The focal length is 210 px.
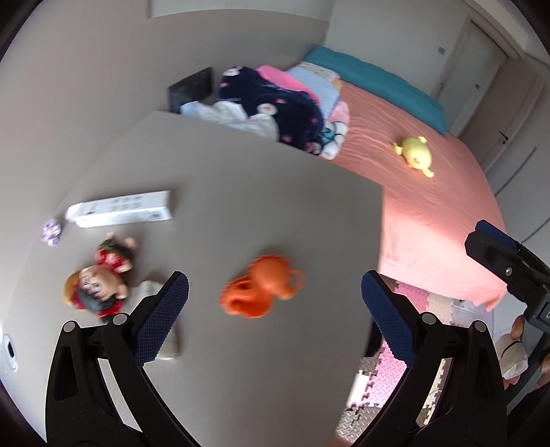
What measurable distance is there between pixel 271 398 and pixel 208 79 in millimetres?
661

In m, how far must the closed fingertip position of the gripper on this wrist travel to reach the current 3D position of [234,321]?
0.099

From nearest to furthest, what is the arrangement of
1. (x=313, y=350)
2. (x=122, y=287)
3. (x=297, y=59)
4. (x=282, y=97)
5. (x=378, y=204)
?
(x=122, y=287) → (x=313, y=350) → (x=378, y=204) → (x=282, y=97) → (x=297, y=59)

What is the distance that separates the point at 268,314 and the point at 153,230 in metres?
0.163

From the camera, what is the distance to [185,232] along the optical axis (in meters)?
0.232

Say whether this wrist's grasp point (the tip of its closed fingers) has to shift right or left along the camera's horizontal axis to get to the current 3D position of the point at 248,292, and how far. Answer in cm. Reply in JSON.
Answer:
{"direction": "left", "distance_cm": 2.6}

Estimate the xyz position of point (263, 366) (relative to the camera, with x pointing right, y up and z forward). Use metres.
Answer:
(-0.013, -0.143, 0.171)

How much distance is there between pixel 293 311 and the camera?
0.207 m

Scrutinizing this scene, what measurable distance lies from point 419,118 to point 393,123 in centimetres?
53.3

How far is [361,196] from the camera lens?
1.023 ft

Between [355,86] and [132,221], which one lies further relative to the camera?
[355,86]

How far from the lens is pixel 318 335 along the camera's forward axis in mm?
197

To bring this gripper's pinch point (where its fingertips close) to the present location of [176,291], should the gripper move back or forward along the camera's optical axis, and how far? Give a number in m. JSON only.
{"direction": "back", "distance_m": 0.040}

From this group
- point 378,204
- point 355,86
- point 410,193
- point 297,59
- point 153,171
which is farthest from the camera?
point 355,86

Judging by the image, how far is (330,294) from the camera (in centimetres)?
22.3

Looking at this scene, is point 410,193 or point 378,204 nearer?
point 378,204

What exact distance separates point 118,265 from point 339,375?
253mm

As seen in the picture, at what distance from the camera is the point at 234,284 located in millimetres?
192

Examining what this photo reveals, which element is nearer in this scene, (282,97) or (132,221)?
(132,221)

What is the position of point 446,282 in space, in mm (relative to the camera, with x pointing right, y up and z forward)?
(941, -348, 858)

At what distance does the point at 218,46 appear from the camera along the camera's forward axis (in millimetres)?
423

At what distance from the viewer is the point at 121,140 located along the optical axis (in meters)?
0.297

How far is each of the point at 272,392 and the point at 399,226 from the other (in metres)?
0.777

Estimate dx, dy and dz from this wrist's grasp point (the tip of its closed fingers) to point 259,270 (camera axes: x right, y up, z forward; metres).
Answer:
(-0.015, -0.013, 0.066)

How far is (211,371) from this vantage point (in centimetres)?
15.9

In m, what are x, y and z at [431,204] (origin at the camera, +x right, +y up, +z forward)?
(0.704, 0.072, 0.775)

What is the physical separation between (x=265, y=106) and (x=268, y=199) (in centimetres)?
30.9
